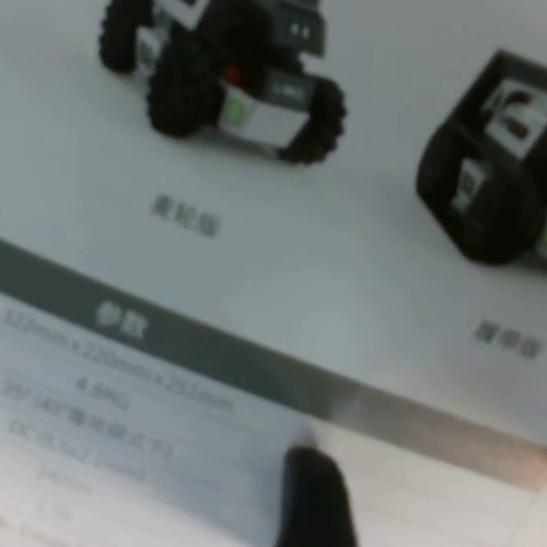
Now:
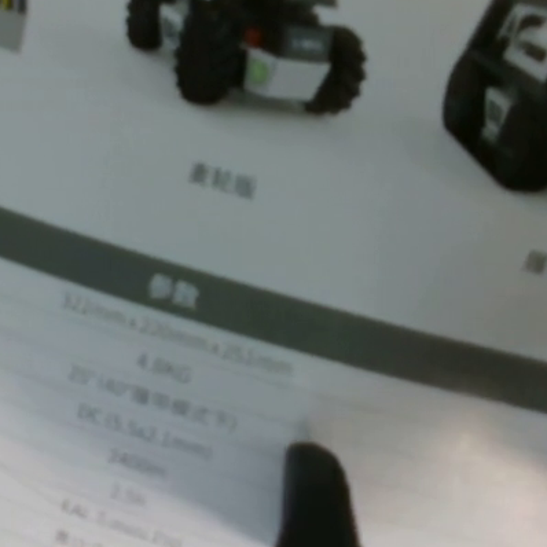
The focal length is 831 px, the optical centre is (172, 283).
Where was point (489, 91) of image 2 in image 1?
moved
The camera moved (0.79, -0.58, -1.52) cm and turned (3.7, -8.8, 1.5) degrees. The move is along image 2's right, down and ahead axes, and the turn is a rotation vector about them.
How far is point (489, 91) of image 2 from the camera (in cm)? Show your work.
Same point in image 1: it moved, so can't triangulate
Estimated depth: about 11.6 cm
